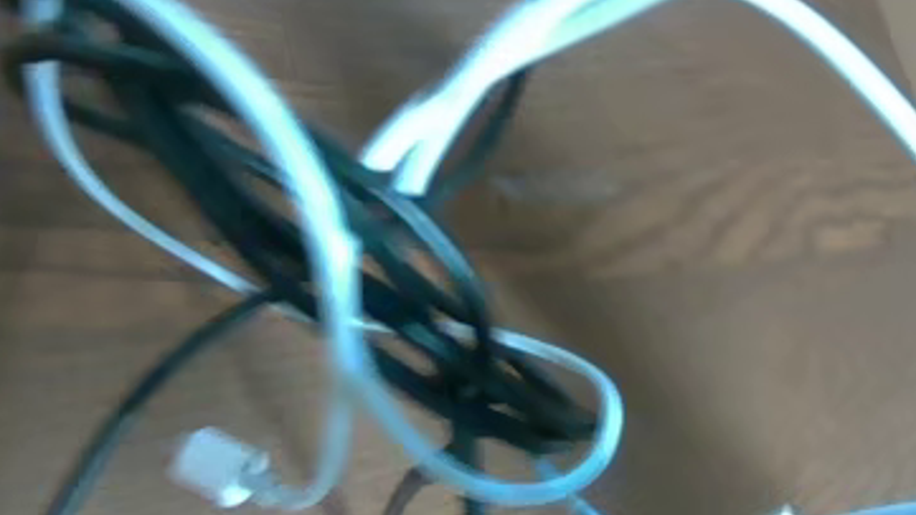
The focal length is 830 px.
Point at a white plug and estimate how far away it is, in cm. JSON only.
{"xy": [216, 468], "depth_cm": 24.2}
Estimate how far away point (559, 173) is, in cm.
38.7
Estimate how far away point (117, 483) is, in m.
0.23
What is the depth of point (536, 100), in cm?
39.3
